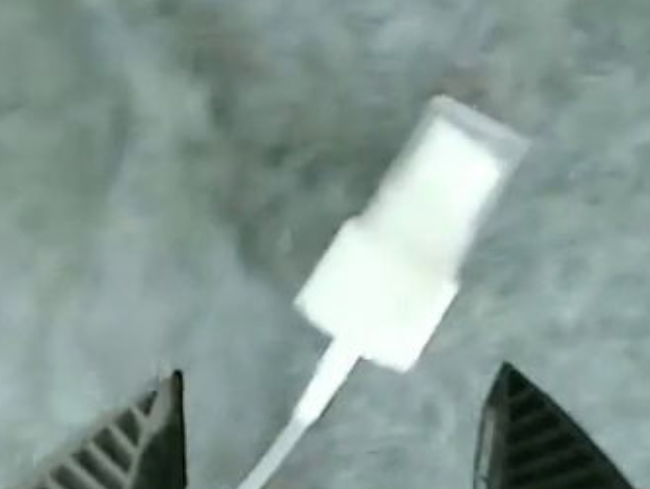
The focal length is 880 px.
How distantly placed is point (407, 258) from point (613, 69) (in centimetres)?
4.5

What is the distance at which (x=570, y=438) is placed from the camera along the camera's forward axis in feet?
0.36

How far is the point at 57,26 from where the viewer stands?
15.1 cm

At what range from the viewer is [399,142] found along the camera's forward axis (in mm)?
152

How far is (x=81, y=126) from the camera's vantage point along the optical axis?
154 mm

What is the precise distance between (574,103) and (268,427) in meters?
0.08

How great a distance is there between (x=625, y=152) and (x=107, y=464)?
9.9 centimetres

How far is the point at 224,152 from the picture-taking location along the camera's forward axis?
154 mm

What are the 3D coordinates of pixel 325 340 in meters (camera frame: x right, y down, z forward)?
(0.000, 0.018, 0.162)

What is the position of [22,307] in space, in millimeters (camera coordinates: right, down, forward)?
(-57, 12, 163)

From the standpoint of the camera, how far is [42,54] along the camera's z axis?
0.15 metres

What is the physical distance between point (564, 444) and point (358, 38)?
0.07 metres

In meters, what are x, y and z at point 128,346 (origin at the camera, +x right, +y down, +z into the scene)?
(-0.037, 0.019, 0.164)

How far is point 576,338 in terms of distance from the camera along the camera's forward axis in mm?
159

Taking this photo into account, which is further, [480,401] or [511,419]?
[480,401]

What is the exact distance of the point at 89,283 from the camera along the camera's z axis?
0.530ft

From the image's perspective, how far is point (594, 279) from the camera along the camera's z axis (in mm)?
157

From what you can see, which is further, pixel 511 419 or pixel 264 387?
pixel 264 387

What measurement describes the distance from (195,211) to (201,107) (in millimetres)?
18

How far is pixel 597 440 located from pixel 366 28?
85 millimetres
